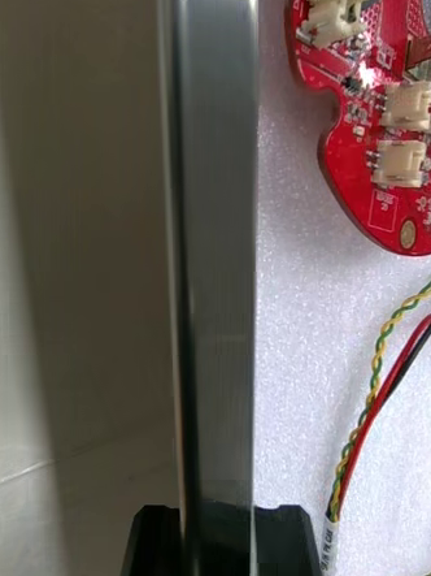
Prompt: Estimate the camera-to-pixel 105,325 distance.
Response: 4.3 inches

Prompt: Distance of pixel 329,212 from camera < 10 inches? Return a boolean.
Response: True

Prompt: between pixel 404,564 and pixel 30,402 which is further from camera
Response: Pixel 404,564

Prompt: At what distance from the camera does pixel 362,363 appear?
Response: 7.1 inches

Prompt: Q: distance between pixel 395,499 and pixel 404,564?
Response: 2.2 inches

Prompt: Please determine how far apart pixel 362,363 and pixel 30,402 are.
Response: 4.7 inches

